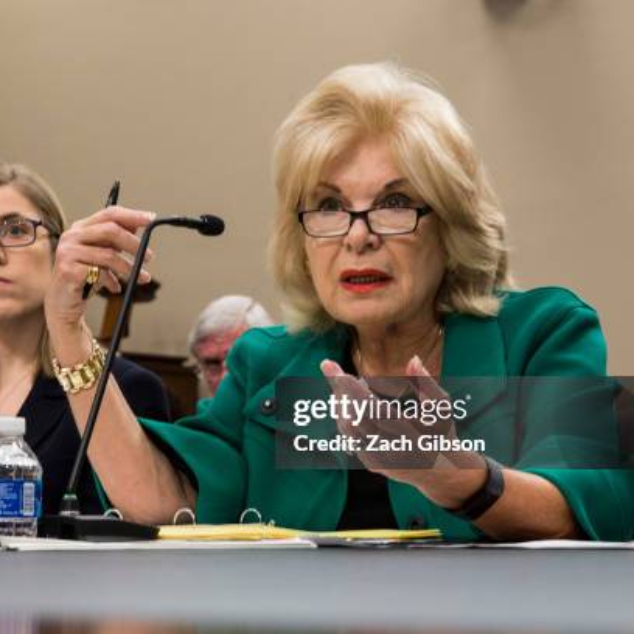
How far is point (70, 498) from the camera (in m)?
1.71
